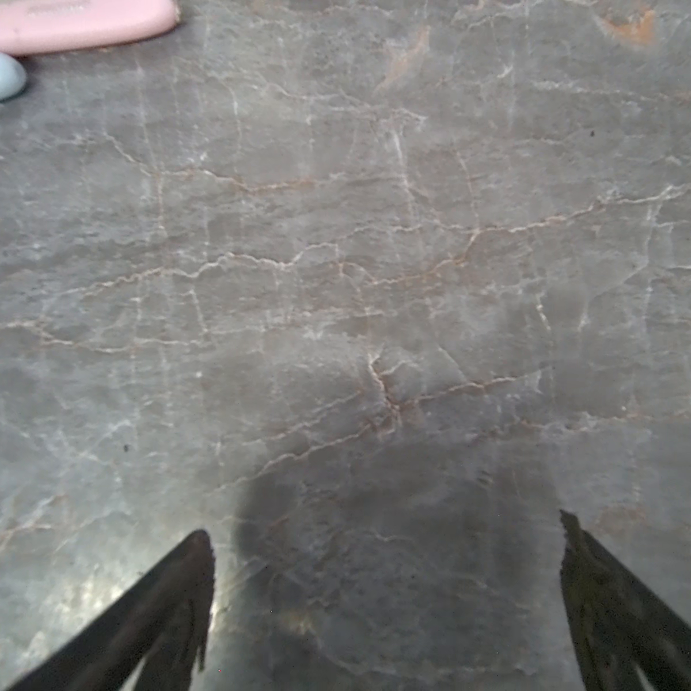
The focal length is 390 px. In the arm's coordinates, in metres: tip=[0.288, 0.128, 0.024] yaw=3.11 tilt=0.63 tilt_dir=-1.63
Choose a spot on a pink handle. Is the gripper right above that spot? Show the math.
Pink handle: pixel (27, 27)
Where the gripper would land: (386, 539)
Gap right in the image ≈ -0.109 m
Gap up in the image ≈ 0.138 m
Image right, in the arm's axes = (cos(yaw), sin(yaw)) = (cos(3.11), sin(3.11)) = (-1.000, 0.032)
Image up, in the arm's axes = (-sin(yaw), cos(yaw)) = (-0.032, -1.000)
Move = gap right × image right + gap up × image up = -0.109 × (-1.000, 0.032) + 0.138 × (-0.032, -1.000) = (0.105, -0.141) m
New position = tip + move = (0.288, 0.128) + (0.105, -0.141) = (0.393, -0.013) m
Length of the move = √(0.105² + (-0.141)²) = 0.176 m
Lined up (within 0.02 m)? 0.176 ≥ 0.02, so no
